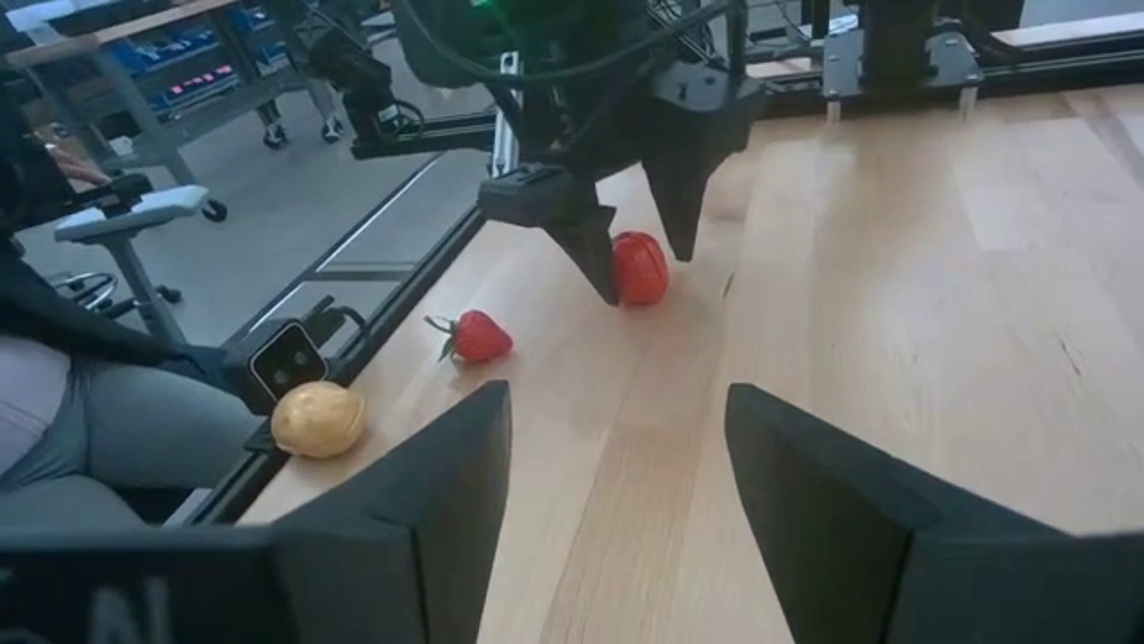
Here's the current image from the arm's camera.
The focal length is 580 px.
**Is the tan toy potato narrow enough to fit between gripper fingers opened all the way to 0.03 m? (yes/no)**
no

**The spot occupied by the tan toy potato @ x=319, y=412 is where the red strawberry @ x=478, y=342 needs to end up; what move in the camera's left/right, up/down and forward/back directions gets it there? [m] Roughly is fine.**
left: 0.08 m, down: 0.04 m and back: 0.04 m

